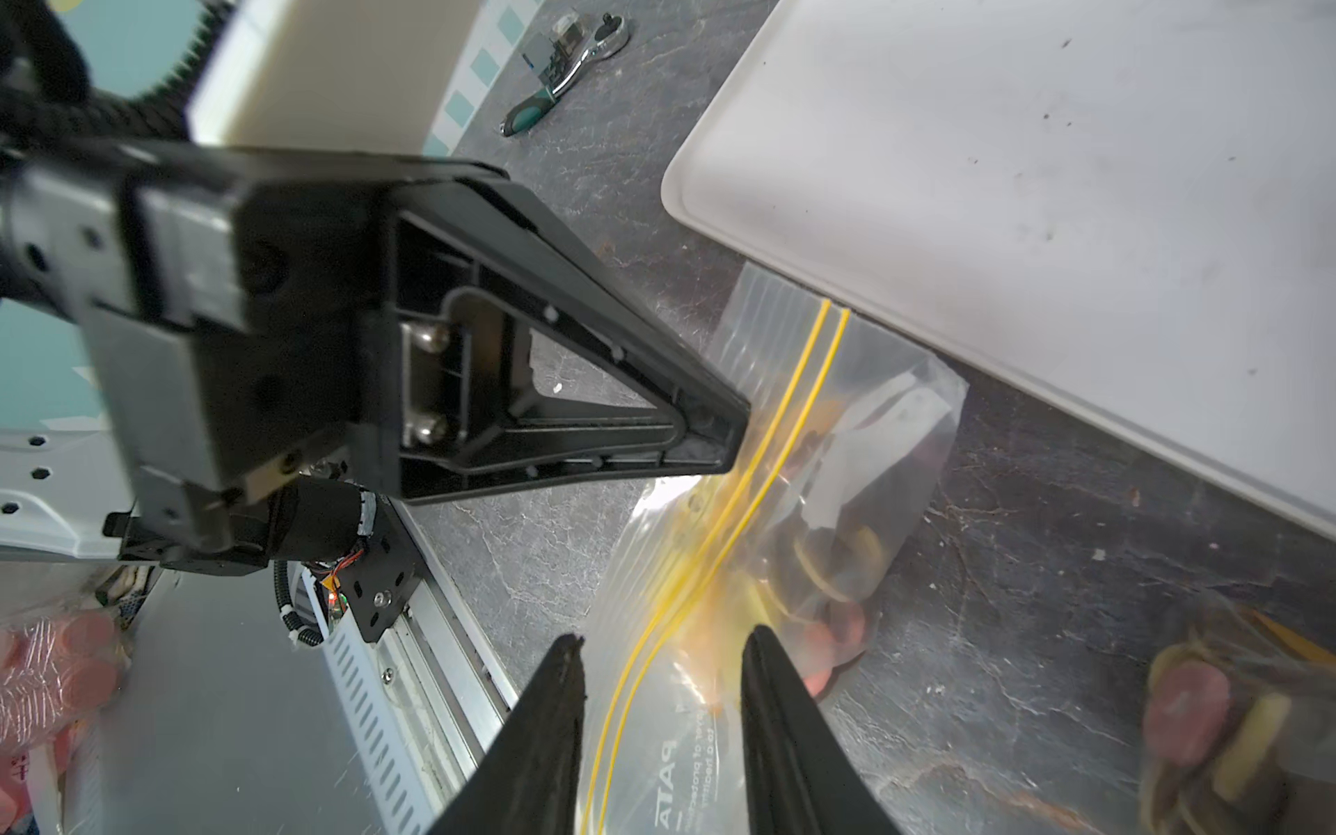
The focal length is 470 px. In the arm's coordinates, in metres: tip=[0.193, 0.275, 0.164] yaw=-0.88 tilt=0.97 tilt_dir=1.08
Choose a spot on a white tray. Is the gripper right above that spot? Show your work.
White tray: pixel (1051, 178)
Going straight down, the gripper lands at: (810, 644)
Offset right in the image ≈ 0.136 m
Offset up in the image ≈ 0.193 m
Image right, in the arm's axes = (cos(yaw), sin(yaw)) = (cos(-0.88), sin(-0.88)) = (0.637, -0.771)
Image up, in the arm's axes = (-sin(yaw), cos(yaw)) = (0.771, 0.637)
Move = offset right × image right + offset up × image up = 0.136 × (0.637, -0.771) + 0.193 × (0.771, 0.637) = (0.235, 0.018) m
Goal = tip + move = (0.193, 0.275) + (0.235, 0.018) = (0.428, 0.293) m
Length of the move = √(0.235² + 0.018²) = 0.236 m
Lined up (within 0.02 m)? 0.236 ≥ 0.02, so no
